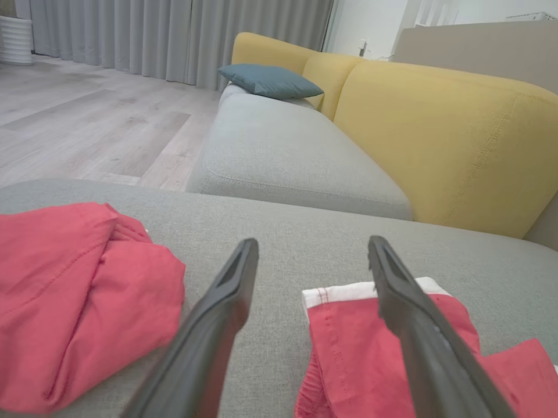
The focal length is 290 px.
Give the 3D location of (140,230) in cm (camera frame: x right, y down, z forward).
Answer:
(-12.5, 2.0, 27.3)

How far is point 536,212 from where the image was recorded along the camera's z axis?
0.67 meters

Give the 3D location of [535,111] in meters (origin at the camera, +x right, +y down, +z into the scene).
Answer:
(0.551, -0.214, 0.549)

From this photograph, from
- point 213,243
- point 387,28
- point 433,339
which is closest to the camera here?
point 433,339

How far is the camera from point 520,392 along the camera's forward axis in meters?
0.20

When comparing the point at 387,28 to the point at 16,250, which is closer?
the point at 16,250

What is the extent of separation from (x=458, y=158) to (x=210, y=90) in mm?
3319

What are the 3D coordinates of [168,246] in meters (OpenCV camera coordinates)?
(-0.118, 0.041, 0.319)

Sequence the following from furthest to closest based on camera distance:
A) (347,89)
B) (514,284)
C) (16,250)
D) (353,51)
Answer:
(353,51) → (347,89) → (514,284) → (16,250)

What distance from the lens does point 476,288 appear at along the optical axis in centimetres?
33.8

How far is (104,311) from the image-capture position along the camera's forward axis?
0.19m

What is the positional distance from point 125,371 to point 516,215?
85.6 cm

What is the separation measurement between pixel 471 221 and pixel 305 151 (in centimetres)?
46.2

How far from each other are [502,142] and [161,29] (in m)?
3.58

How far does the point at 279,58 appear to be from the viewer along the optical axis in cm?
262.3

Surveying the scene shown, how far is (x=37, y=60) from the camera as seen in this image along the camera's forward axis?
2912 millimetres

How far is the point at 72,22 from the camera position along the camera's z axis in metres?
3.09

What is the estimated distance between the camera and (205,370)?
6.2 centimetres

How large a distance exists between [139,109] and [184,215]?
2.08m

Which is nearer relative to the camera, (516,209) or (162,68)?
(516,209)

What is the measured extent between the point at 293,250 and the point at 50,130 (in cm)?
166.7

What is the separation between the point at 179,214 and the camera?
0.39 metres

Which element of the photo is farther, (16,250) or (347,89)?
(347,89)
